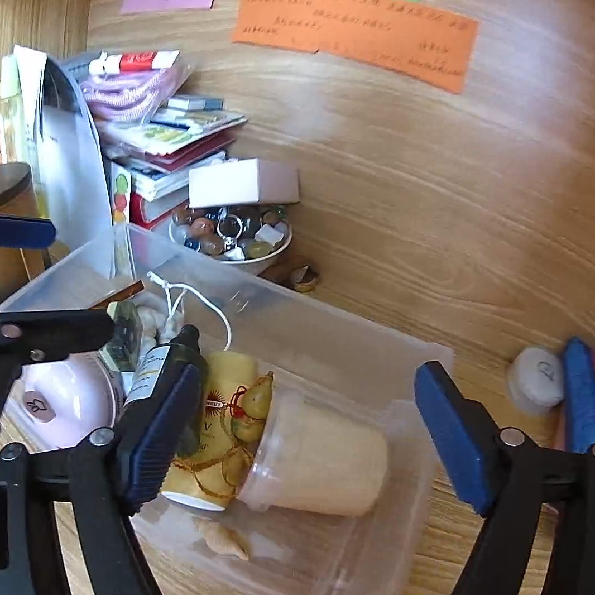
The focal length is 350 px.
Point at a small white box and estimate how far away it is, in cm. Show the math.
Position in the image: (244, 182)
Edge pixels: (242, 159), (245, 204)
Span in the image = √((245 − 242)² + (204 − 159)²) = 45 px
Real span ≈ 3.4 cm
Distance = focal length × real span ÷ span in the image = 350 × 3.4 ÷ 45 = 26.4 cm
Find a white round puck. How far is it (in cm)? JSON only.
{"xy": [537, 378], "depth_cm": 25.4}
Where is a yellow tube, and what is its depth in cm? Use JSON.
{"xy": [221, 411], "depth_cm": 17.4}
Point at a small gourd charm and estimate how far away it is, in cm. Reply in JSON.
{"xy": [255, 400], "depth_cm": 16.4}
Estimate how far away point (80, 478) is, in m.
0.055
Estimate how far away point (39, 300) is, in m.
0.175
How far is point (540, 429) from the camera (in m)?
0.239
